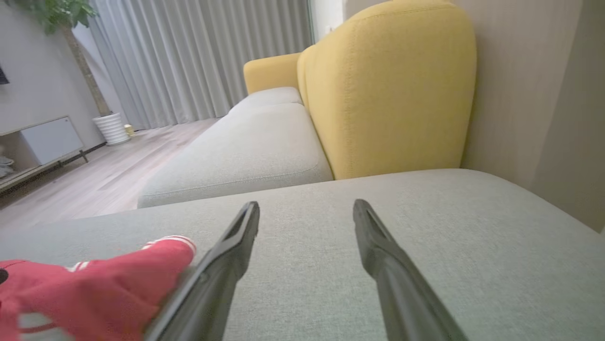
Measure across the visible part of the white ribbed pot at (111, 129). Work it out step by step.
Physical size ≈ 27.7 cm
Opposite edges: (102, 133), (123, 124)
Size in the image = √((123 − 102)² + (133 − 124)²) = 23 px
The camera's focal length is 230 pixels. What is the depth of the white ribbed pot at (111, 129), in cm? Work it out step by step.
Distance from the camera = focal length × physical size / size in the image = 230 × 27.7 / 23 = 277.0 cm
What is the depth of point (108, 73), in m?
3.284
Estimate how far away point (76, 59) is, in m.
2.588
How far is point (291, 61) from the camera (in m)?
2.555
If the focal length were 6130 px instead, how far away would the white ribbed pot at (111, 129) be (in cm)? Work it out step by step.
Distance from the camera = focal length × physical size / size in the image = 6130 × 27.7 / 23 = 7382.7 cm
